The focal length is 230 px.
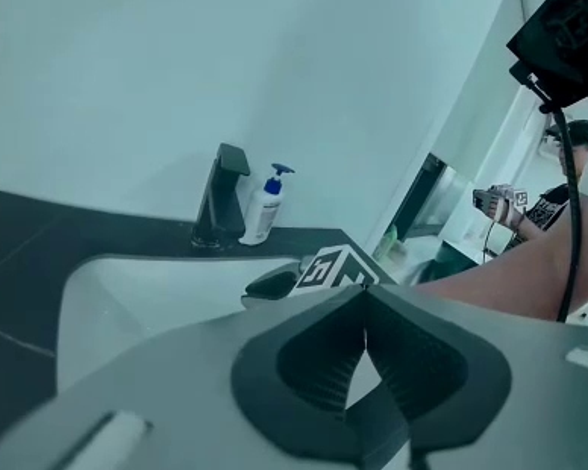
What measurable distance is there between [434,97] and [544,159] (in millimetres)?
4237

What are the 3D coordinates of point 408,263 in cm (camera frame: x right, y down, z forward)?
(70.8, 20.6, 135.5)

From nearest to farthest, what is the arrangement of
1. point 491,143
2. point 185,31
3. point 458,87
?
point 185,31 → point 458,87 → point 491,143

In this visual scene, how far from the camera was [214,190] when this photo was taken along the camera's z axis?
1.217ft

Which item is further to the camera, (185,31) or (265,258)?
(265,258)

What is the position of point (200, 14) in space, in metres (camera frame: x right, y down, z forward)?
(-0.172, -0.315, 0.257)

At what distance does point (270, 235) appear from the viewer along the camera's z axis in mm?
567

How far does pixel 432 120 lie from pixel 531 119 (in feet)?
8.300

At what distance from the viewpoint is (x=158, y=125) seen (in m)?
0.350

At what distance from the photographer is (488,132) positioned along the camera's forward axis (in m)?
1.205

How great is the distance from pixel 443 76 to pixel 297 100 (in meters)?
0.508

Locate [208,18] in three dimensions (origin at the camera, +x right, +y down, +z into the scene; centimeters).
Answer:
(-16.1, -31.4, 26.6)

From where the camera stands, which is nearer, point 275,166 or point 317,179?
point 275,166

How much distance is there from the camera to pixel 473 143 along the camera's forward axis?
3.880 feet

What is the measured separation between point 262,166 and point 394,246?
1.058 metres

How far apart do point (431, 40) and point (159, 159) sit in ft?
2.339

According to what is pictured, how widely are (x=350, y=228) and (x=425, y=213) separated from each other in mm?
1076

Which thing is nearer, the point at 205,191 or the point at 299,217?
the point at 205,191

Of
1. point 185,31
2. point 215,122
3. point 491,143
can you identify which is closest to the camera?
point 185,31

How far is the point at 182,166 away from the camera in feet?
1.354

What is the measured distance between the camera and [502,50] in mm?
737

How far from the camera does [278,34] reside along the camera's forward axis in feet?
1.026

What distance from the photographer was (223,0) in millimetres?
251
